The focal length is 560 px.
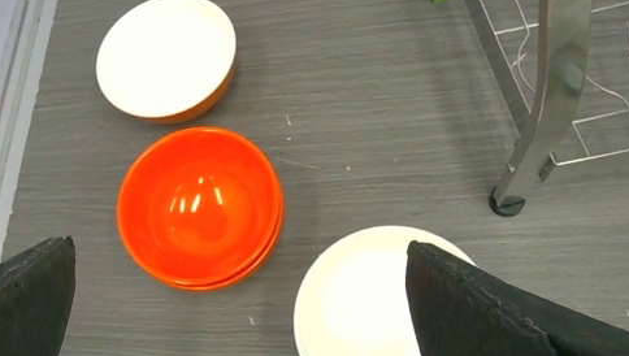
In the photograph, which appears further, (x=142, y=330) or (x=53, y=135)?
(x=53, y=135)

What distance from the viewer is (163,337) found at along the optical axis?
40.5 cm

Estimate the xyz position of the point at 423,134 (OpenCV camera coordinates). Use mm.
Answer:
(83, -34, 451)

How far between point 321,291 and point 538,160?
15.1 cm

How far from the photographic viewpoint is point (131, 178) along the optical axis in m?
0.378

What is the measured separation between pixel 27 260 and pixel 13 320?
1.6cm

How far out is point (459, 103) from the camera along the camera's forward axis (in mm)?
459

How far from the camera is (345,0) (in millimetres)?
510

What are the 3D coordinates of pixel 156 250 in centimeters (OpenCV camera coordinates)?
(-11.0, 5.0, 37.8)

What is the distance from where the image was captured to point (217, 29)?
44.7 centimetres

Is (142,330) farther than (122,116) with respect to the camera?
No

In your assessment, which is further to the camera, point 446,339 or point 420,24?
point 420,24

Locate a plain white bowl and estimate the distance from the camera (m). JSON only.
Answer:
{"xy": [367, 320], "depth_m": 0.341}

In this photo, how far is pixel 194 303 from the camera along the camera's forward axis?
0.413 m

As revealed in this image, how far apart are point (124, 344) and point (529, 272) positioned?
294mm

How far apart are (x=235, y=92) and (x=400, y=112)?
14.0 cm

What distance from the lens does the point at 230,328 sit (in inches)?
15.88

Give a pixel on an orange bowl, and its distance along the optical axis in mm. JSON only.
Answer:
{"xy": [199, 205], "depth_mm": 398}

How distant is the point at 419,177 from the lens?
43.6cm
